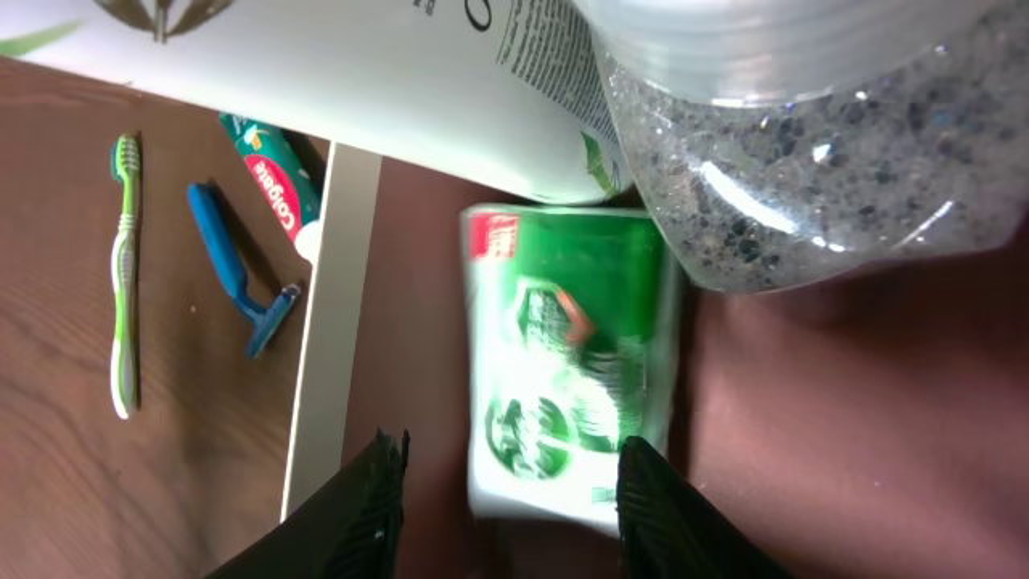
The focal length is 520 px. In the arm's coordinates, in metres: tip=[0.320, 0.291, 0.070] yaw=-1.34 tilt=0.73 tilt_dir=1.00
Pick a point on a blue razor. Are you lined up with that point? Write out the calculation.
Blue razor: pixel (266, 316)
Where the gripper would land if it went straight down: (602, 436)
Error right in the picture ~ -0.178 m
Error up in the picture ~ 0.032 m
Picture right, in the arm's axes = (cos(yaw), sin(yaw)) = (cos(-1.34), sin(-1.34)) = (0.229, -0.973)
Picture up, in the arm's axes = (-sin(yaw), cos(yaw)) = (0.973, 0.229)
Move = error right * picture right + error up * picture up = -0.178 * (0.229, -0.973) + 0.032 * (0.973, 0.229) = (-0.010, 0.181) m
Goal = tip + move = (0.320, 0.291) + (-0.010, 0.181) = (0.310, 0.472) m
Length of the move = sqrt((-0.010)**2 + 0.181**2) = 0.181 m
Lined up (within 0.02 m)? 0.181 >= 0.02, so no
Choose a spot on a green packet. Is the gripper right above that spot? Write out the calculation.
Green packet: pixel (573, 274)
Where the gripper would land if it went straight down: (602, 436)
Error right in the picture ~ -0.005 m
Error up in the picture ~ 0.041 m
Picture right, in the arm's axes = (cos(yaw), sin(yaw)) = (cos(-1.34), sin(-1.34)) = (0.229, -0.973)
Picture up, in the arm's axes = (-sin(yaw), cos(yaw)) = (0.973, 0.229)
Move = error right * picture right + error up * picture up = -0.005 * (0.229, -0.973) + 0.041 * (0.973, 0.229) = (0.039, 0.014) m
Goal = tip + move = (0.320, 0.291) + (0.039, 0.014) = (0.359, 0.305) m
Length of the move = sqrt(0.039**2 + 0.014**2) = 0.041 m
Lined up (within 0.02 m)? 0.041 >= 0.02, so no
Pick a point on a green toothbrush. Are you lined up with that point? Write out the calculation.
Green toothbrush: pixel (126, 150)
Where the gripper would land if it went straight down: (602, 436)
Error right in the picture ~ -0.342 m
Error up in the picture ~ 0.141 m
Picture right, in the arm's axes = (cos(yaw), sin(yaw)) = (cos(-1.34), sin(-1.34)) = (0.229, -0.973)
Picture up, in the arm's axes = (-sin(yaw), cos(yaw)) = (0.973, 0.229)
Move = error right * picture right + error up * picture up = -0.342 * (0.229, -0.973) + 0.141 * (0.973, 0.229) = (0.059, 0.365) m
Goal = tip + move = (0.320, 0.291) + (0.059, 0.365) = (0.379, 0.656) m
Length of the move = sqrt(0.059**2 + 0.365**2) = 0.370 m
Lined up (within 0.02 m)? 0.370 >= 0.02, so no
